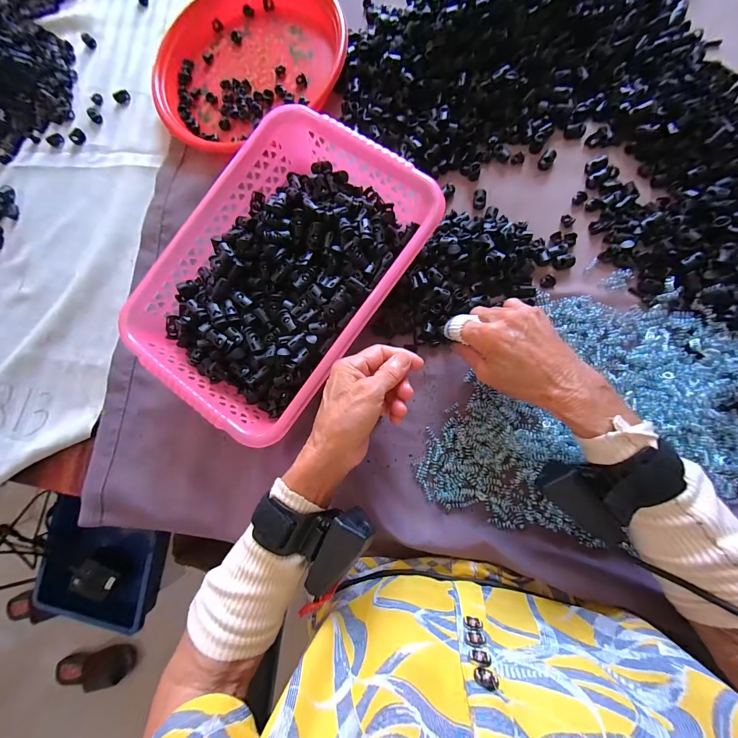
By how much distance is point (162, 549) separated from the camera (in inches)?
26.43

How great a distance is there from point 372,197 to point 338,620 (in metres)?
0.410

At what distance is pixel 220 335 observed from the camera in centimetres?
32.8

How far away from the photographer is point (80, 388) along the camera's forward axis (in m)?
0.422

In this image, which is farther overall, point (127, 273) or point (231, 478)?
point (127, 273)

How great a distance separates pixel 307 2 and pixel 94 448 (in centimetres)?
63.5

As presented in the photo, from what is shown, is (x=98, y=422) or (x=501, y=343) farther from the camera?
(x=98, y=422)

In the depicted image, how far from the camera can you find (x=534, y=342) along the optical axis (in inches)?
10.21

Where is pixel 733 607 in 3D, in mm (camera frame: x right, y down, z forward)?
(244, 160, 218)

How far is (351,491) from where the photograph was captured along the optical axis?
1.154 ft

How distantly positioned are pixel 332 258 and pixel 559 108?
314 millimetres

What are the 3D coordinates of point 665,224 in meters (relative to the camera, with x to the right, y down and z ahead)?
(0.307, -0.150, 0.338)

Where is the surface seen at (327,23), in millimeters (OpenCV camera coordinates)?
(-54, -447, 422)

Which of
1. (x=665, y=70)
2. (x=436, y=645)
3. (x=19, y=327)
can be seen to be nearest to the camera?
(x=436, y=645)

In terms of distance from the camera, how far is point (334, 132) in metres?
0.336

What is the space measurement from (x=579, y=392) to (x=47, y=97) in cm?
77.6

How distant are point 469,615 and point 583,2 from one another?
2.011ft

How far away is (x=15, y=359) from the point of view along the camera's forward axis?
432 millimetres

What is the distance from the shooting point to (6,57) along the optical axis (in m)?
0.454

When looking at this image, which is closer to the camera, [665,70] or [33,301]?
[665,70]

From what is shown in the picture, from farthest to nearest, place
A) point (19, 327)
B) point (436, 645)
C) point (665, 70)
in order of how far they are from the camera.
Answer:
point (19, 327)
point (665, 70)
point (436, 645)

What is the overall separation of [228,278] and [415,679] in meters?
0.366

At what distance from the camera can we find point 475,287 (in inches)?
14.16
